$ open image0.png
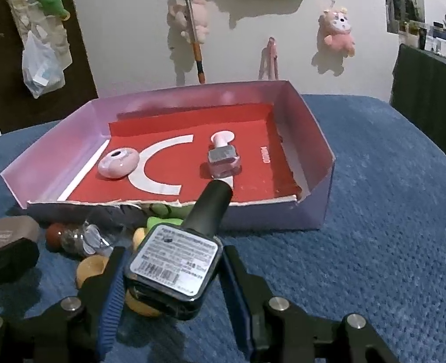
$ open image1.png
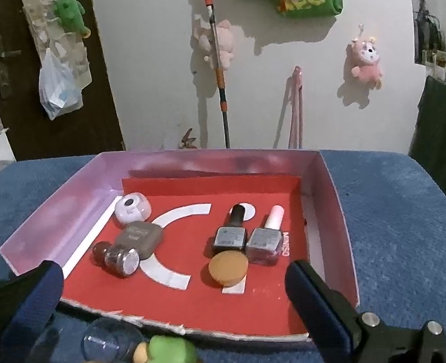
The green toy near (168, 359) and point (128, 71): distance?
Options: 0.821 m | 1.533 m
1.533 m
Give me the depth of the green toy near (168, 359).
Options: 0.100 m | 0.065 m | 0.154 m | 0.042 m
0.154 m
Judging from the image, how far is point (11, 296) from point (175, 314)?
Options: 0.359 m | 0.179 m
0.179 m
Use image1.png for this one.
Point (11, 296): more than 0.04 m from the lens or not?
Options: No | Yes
Yes
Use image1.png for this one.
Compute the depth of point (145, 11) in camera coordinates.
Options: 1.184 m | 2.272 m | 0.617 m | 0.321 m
1.184 m
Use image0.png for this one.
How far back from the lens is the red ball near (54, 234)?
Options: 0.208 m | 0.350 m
0.208 m
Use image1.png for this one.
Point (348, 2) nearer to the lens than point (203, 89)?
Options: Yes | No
Yes
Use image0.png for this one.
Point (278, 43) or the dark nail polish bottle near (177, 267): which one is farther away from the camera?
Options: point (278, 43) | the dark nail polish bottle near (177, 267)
point (278, 43)
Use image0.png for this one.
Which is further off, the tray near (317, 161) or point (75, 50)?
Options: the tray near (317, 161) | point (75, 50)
point (75, 50)
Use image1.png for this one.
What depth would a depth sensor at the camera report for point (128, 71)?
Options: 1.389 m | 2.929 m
1.389 m
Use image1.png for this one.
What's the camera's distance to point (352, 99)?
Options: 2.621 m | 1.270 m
1.270 m
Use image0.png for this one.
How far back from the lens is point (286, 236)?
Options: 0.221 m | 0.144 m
0.221 m
